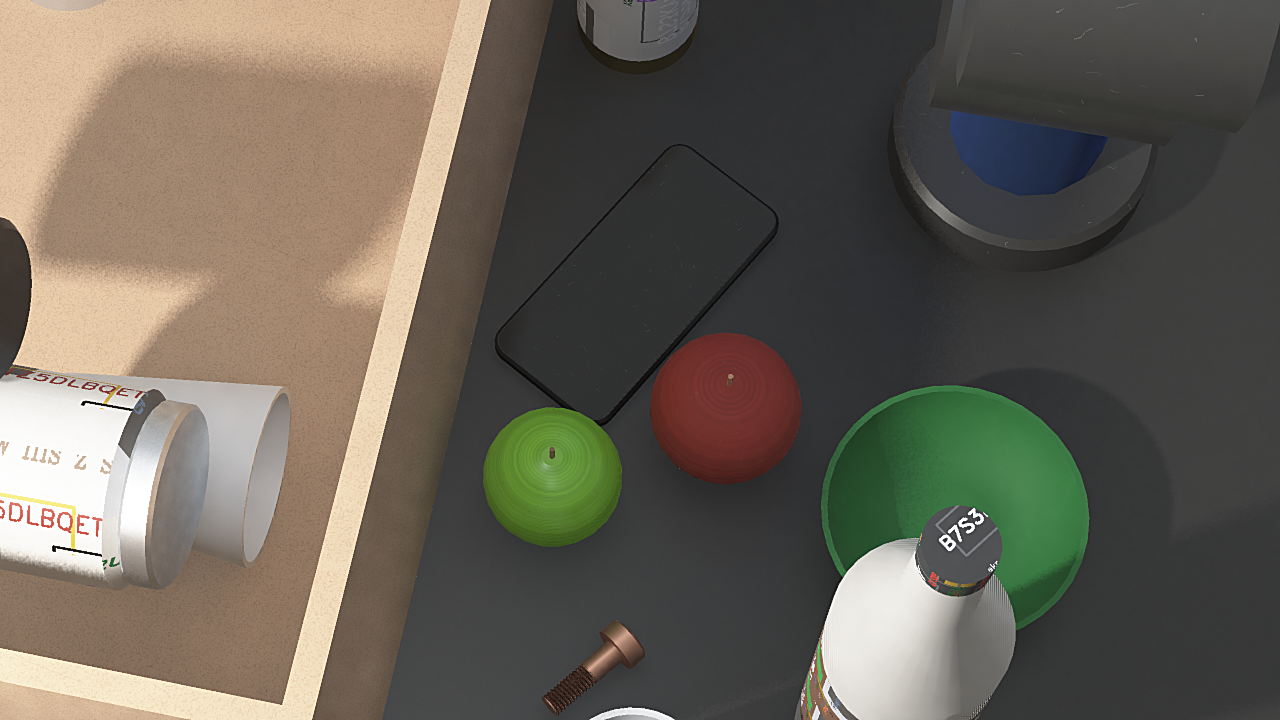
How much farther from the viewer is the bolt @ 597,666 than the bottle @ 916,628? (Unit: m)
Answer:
0.22 m
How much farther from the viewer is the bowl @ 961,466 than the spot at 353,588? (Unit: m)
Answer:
0.23 m
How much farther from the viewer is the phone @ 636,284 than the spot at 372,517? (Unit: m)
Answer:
0.24 m
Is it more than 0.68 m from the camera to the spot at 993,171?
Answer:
yep
